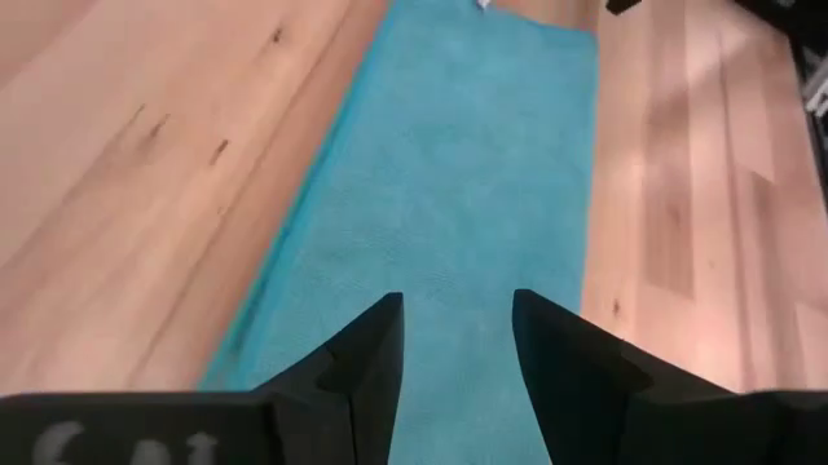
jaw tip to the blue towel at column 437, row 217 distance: 4.2 inches
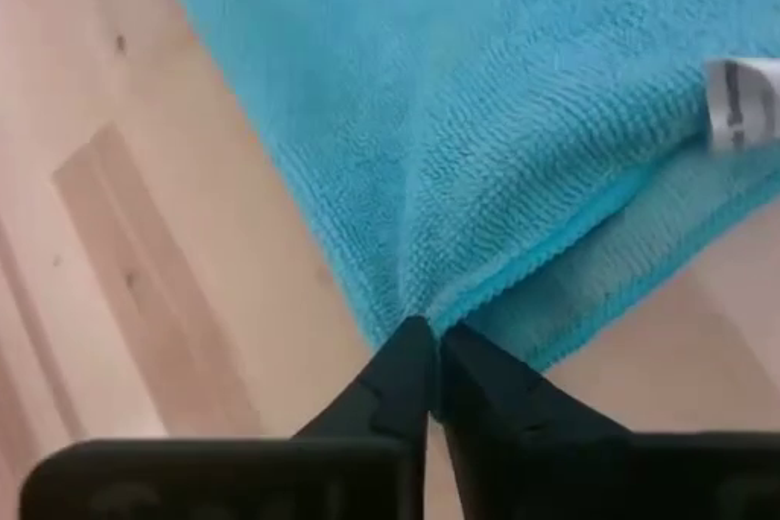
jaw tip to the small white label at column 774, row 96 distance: 3.6 inches
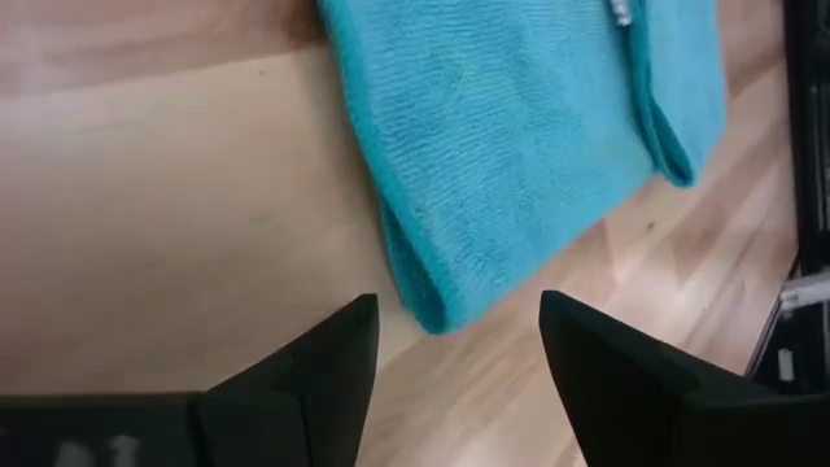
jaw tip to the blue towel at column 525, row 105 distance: 3.2 inches
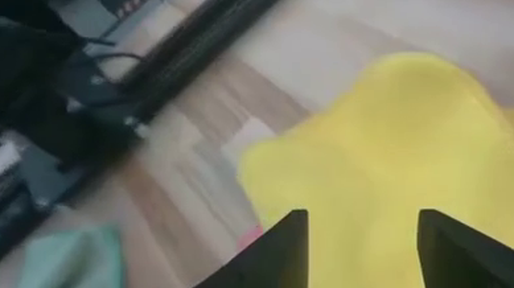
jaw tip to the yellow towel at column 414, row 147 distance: 4.0 inches
